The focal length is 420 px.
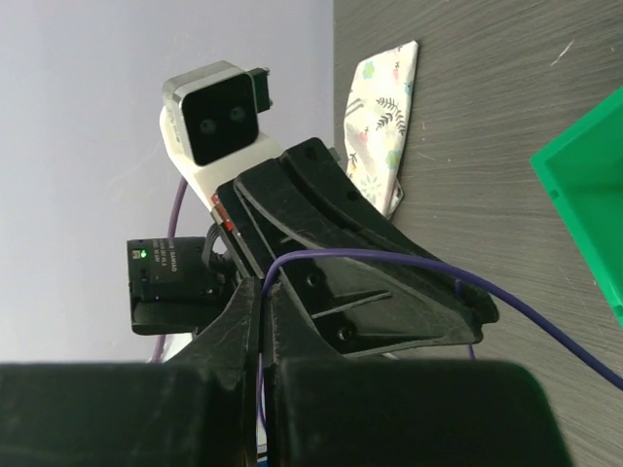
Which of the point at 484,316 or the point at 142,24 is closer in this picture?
the point at 484,316

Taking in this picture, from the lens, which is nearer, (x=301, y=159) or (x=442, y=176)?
(x=301, y=159)

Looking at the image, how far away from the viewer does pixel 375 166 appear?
0.620 m

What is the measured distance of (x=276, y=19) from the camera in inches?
31.65

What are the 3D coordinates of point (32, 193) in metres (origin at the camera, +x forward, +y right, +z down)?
(0.658, -0.464, -0.068)

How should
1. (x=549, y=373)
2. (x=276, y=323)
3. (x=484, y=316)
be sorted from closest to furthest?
1. (x=276, y=323)
2. (x=484, y=316)
3. (x=549, y=373)

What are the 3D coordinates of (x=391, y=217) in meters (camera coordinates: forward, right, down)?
(0.639, 0.117, -0.024)

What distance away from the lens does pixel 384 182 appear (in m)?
0.612

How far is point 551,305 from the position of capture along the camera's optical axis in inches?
16.44

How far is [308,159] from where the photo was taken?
20.9 centimetres

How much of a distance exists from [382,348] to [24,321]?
2.363 ft

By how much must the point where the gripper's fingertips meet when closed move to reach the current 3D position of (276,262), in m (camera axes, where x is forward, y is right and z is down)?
(0.044, 0.001, -0.007)

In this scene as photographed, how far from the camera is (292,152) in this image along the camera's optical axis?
0.686 ft

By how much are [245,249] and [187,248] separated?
7.9 centimetres

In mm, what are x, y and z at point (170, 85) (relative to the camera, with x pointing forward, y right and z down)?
(212, -73, -77)

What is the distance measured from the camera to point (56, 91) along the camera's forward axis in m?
0.656

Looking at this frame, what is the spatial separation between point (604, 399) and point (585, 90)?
0.866 ft

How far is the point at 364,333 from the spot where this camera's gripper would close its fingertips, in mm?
71

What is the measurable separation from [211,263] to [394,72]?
440 millimetres

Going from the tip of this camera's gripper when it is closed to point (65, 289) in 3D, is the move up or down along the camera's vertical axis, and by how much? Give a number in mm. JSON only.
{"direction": "down", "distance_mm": 78}

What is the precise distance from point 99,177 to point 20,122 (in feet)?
0.479

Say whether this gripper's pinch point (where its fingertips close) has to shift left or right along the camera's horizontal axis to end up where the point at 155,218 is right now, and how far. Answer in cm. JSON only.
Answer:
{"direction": "left", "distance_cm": 26.9}

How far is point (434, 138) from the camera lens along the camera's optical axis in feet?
1.796

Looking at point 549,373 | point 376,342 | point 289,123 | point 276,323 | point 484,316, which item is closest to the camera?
point 276,323

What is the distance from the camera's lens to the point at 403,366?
3.6 centimetres

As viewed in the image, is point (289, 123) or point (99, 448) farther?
point (289, 123)

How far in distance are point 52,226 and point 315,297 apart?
2.135 ft
